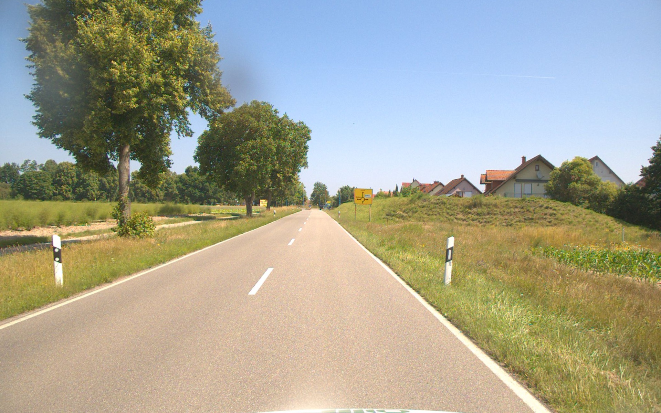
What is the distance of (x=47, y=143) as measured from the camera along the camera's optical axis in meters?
21.7

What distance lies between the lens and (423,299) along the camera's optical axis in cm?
926

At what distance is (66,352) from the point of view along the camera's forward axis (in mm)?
5752

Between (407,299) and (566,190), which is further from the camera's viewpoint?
(566,190)

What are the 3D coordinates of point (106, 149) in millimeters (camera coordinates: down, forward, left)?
(-1855, 20157, 8310)

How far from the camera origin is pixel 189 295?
30.7ft

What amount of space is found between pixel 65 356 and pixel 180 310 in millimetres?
2466

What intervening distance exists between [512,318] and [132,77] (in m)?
14.4

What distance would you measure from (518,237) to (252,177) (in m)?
29.0

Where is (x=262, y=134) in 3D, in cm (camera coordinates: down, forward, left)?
(-648, 5502, 722)

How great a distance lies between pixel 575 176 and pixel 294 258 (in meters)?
46.1

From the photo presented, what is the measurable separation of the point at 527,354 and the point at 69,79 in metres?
16.5

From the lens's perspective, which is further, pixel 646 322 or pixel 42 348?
pixel 646 322

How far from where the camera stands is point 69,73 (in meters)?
17.9

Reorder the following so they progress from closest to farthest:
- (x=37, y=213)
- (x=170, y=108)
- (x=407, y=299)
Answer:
(x=407, y=299), (x=170, y=108), (x=37, y=213)

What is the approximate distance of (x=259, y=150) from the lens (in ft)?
177

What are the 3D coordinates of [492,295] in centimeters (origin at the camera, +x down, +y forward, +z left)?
(131, 829, -234)

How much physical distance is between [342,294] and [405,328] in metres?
2.68

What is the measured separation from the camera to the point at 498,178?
244 feet

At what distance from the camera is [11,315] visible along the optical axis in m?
7.58

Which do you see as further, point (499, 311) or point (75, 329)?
point (499, 311)

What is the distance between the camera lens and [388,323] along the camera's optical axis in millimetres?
7294

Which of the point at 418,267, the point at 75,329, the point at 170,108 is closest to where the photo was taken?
the point at 75,329
